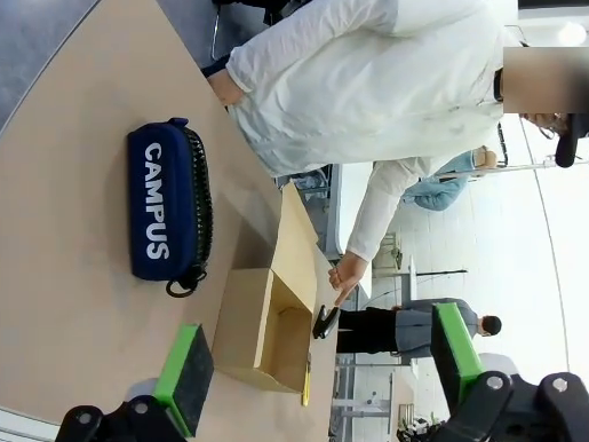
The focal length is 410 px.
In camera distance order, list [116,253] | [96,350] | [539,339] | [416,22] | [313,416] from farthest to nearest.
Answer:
1. [539,339]
2. [313,416]
3. [416,22]
4. [116,253]
5. [96,350]

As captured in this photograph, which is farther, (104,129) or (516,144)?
(516,144)

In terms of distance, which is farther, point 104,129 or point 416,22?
point 416,22

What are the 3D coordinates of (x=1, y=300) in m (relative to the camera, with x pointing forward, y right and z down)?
(0.331, -0.287, 0.080)

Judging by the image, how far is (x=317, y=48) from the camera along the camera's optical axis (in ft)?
2.431

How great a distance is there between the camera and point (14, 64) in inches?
44.31

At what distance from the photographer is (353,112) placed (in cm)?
80.4

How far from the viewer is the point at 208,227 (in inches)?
20.82

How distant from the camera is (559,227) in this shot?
4004 millimetres

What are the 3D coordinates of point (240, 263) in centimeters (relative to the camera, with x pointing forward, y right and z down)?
(79.8, -10.4, 8.3)

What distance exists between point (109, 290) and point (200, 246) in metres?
0.129

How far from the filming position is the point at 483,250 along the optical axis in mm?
4303

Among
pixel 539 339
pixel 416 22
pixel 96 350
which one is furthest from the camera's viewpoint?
pixel 539 339

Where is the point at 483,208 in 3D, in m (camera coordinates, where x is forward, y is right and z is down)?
(4.458, 2.174, -0.127)

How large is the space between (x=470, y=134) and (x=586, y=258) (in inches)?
160.40

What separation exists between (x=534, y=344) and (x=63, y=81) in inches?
178.84

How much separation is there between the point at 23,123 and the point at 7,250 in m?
0.133

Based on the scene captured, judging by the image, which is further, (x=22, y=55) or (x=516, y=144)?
(x=516, y=144)

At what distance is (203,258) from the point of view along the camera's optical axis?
0.524m

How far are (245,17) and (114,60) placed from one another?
261.4cm

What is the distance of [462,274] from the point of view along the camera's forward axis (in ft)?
14.080

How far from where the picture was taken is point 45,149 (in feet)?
1.293

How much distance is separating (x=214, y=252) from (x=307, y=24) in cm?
44.4
